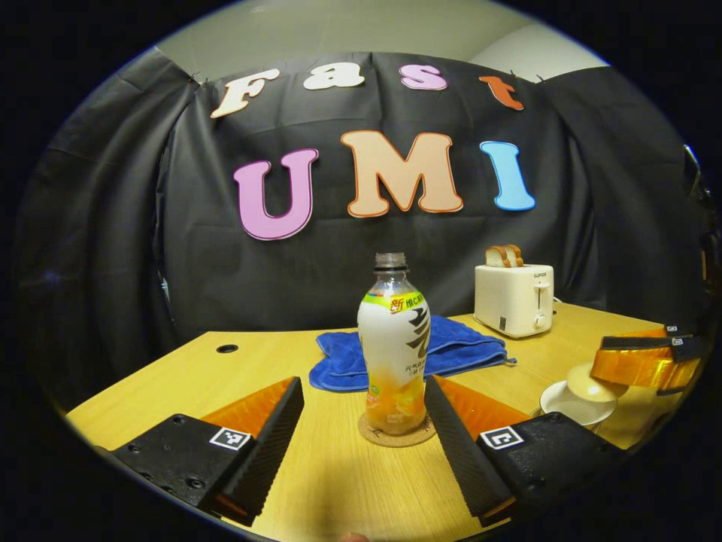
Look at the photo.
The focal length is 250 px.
<question>Range to the coaster near column 397, row 441? Answer in a sentence.</question>
<answer>The estimated depth of the coaster near column 397, row 441 from the camera is 7 in.</answer>
<question>What's the distance to the spot at pixel column 547, row 237 from the camera position? Answer in a sentence.</question>
<answer>The scene depth at the spot at pixel column 547, row 237 is 26 in.</answer>
<question>From this vantage point, how far off is the spot at pixel column 468, row 225? Answer in a sentence.</question>
<answer>Seen from the camera, the spot at pixel column 468, row 225 lies at a depth of 28 in.</answer>
<question>Depth of the spot at pixel column 233, row 157 from the viewer? Answer in a sentence.</question>
<answer>The distance from the camera to the spot at pixel column 233, row 157 is 27 in.</answer>
<question>What is the Euclidean distance between the coaster near column 397, row 441 and the spot at pixel column 547, row 237? Answer in a sentence.</question>
<answer>The distance separating the coaster near column 397, row 441 and the spot at pixel column 547, row 237 is roughly 33 in.</answer>
<question>How far off is the spot at pixel column 293, row 124 from whoever took this picture? Answer in a sentence.</question>
<answer>The spot at pixel column 293, row 124 has a depth from the camera of 26 in.</answer>
